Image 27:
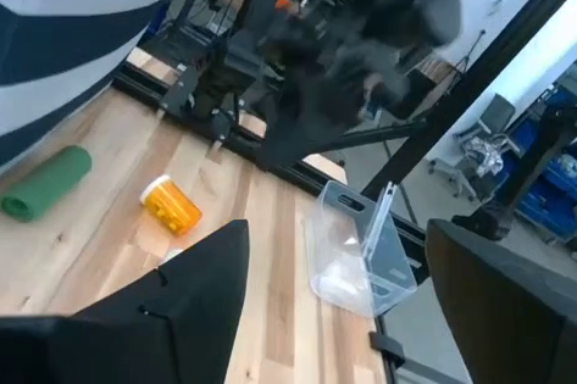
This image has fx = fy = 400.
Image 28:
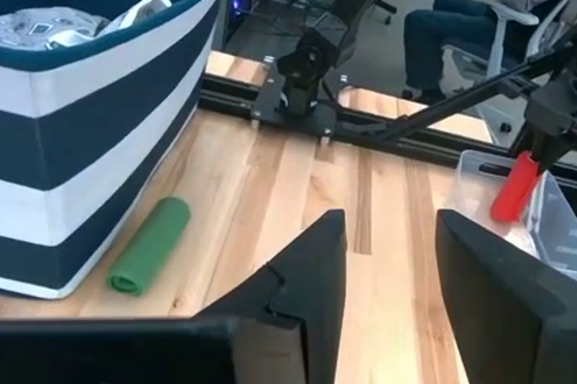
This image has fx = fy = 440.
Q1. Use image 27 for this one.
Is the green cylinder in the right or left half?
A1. left

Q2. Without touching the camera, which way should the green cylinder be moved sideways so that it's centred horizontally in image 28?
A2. right

